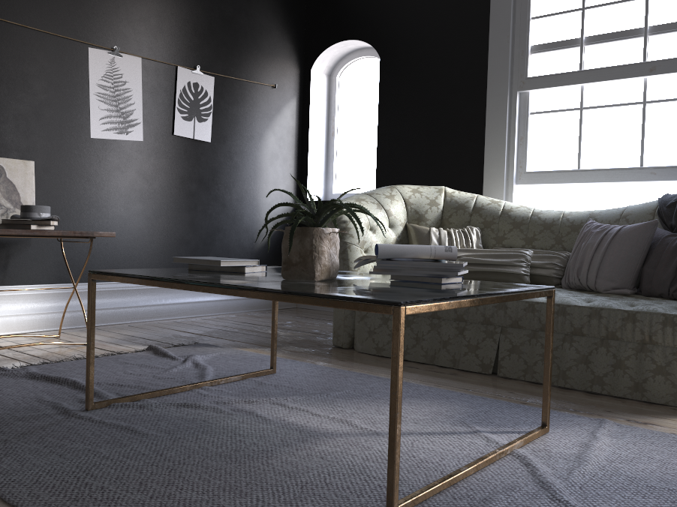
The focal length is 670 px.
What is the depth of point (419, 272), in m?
2.58
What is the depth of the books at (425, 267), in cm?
258.8
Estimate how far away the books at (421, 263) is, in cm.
256.4
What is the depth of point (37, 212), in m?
3.99
